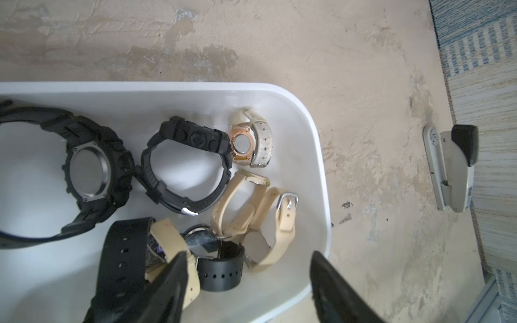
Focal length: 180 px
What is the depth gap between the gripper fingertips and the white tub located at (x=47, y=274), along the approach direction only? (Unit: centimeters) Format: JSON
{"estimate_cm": 1.9}
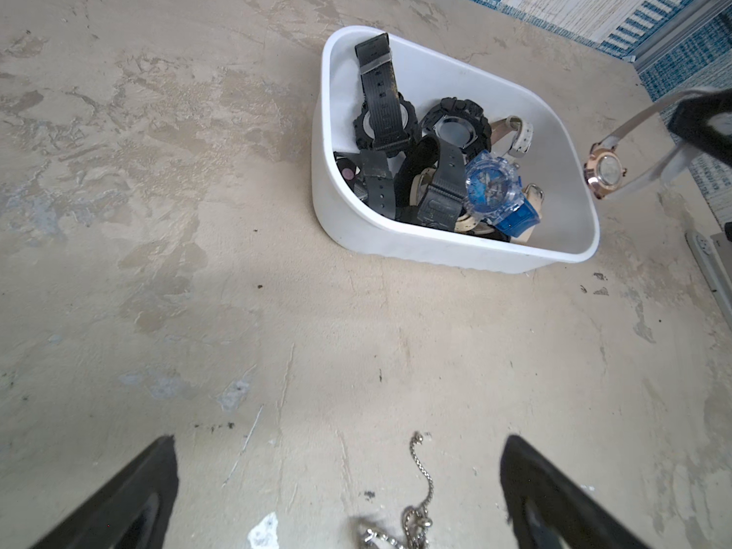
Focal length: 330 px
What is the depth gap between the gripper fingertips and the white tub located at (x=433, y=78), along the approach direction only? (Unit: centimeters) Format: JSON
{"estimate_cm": 25.4}
